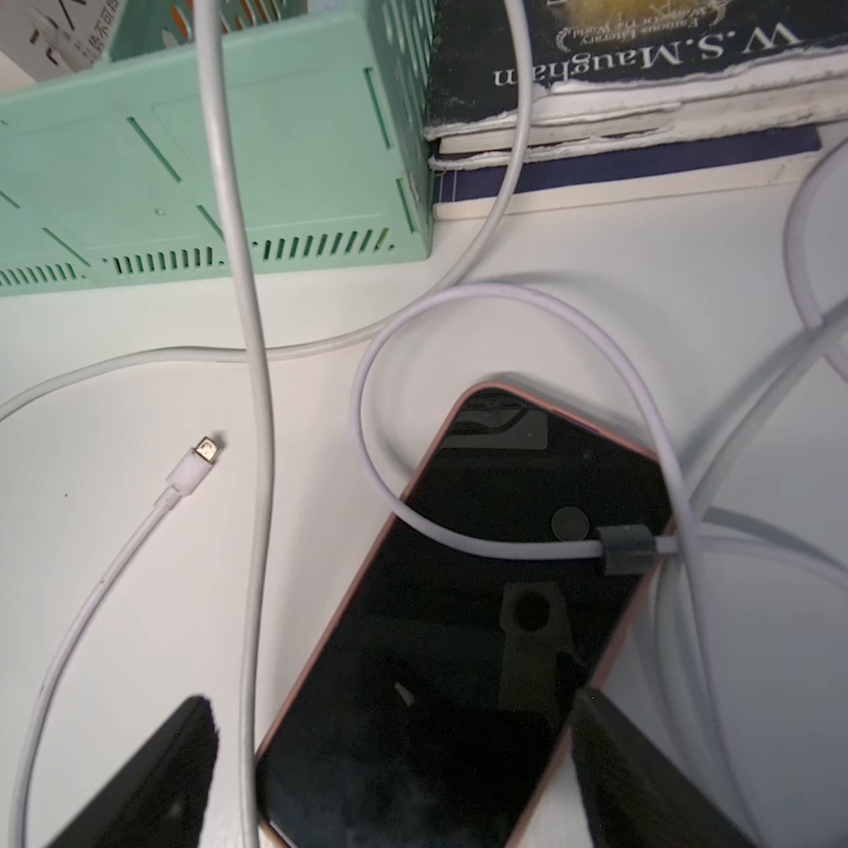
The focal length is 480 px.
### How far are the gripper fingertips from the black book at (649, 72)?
Roughly 7.9 in.

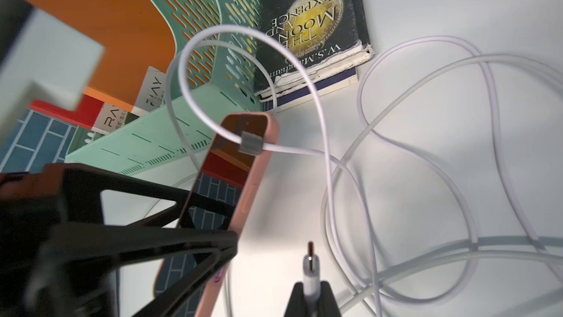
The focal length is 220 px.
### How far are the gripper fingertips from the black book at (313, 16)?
Roughly 11.9 in.

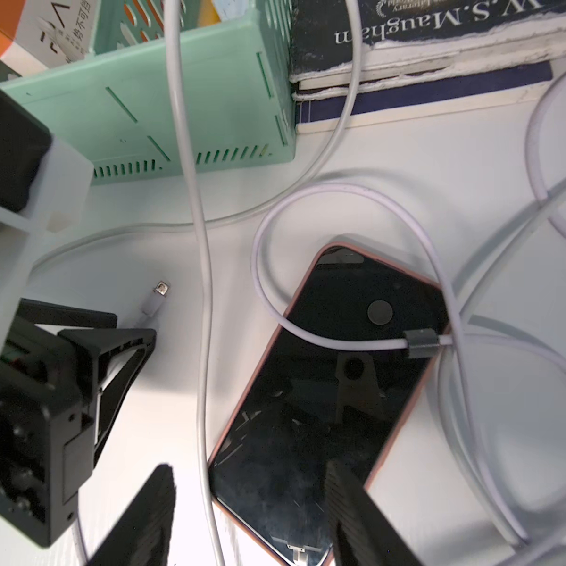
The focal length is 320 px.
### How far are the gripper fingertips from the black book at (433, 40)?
Roughly 8.2 in.

